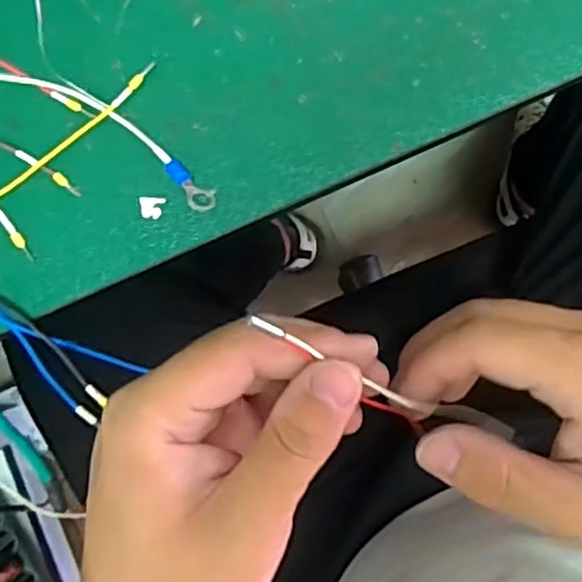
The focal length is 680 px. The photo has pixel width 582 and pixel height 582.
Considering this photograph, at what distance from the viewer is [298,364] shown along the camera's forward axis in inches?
8.93

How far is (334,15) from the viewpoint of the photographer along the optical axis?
294 millimetres

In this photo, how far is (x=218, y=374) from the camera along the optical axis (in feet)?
0.734

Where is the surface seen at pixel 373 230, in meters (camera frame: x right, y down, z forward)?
(0.135, -0.099, 1.072)

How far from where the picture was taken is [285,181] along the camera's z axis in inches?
11.82

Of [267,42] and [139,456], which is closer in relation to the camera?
[139,456]

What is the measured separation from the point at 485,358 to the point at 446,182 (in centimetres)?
84.4

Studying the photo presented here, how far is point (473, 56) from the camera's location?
0.287 m

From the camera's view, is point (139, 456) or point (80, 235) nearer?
point (139, 456)

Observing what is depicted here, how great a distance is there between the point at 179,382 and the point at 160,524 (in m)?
0.040

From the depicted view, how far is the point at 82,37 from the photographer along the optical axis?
31.0 centimetres

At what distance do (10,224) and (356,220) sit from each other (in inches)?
31.35

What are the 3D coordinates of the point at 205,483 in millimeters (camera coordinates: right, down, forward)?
(-25, 58, 231)

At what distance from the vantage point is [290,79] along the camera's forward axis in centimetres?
29.8

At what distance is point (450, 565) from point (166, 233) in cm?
21.5

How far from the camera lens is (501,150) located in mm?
979

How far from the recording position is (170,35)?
30.4cm

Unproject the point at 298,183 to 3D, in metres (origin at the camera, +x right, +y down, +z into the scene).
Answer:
(0.005, -0.049, 0.300)

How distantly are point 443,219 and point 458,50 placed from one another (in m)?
0.780

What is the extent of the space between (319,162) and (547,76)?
0.111 meters
